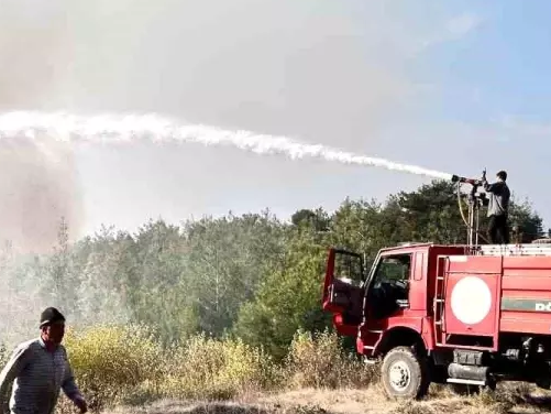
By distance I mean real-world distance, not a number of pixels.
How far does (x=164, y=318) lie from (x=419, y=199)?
9757 mm

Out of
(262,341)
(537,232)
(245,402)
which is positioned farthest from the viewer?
(537,232)

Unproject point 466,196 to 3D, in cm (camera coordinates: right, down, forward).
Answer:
(343, -17, 1587)

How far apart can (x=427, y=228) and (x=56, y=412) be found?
16933 mm

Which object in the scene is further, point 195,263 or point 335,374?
point 195,263

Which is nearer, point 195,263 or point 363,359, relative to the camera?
point 363,359

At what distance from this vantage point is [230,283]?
2979 cm

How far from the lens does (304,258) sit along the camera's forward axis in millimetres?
23215

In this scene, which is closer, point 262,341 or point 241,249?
point 262,341

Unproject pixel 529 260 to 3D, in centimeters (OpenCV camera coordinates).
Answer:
(398, 86, 1390)

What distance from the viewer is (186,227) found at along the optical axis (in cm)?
3871

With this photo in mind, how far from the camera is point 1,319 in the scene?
1061 inches

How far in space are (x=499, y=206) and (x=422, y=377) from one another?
3.33 m

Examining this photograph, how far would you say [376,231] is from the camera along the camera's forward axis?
2651 centimetres

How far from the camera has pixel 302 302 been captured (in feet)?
74.0

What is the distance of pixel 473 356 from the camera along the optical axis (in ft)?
48.5

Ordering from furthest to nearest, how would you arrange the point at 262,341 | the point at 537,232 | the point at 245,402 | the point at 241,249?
the point at 241,249 → the point at 537,232 → the point at 262,341 → the point at 245,402

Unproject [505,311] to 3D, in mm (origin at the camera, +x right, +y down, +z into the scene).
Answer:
(3708, 1711, 14245)

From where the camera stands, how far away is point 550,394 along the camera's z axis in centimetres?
1650

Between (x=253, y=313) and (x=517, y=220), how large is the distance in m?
9.14

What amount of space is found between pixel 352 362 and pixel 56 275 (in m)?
16.9

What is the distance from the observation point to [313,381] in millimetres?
17978

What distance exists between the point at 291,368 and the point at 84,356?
17.4ft
